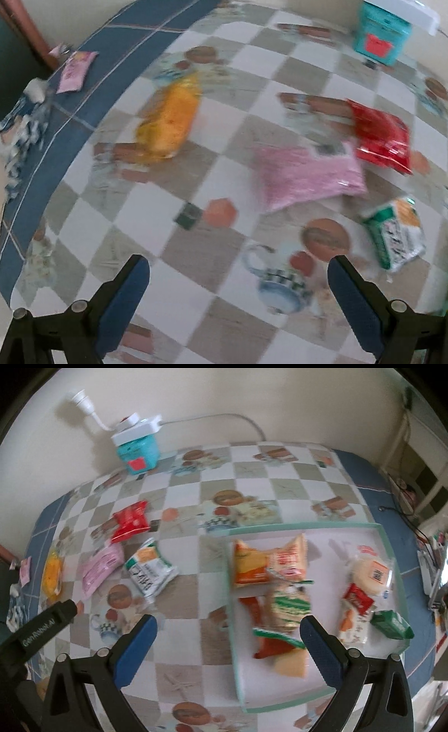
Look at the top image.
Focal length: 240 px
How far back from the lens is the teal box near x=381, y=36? 9.0 inches
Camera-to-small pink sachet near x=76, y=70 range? 12.3 inches
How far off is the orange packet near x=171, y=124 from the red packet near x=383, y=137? 8.0 inches
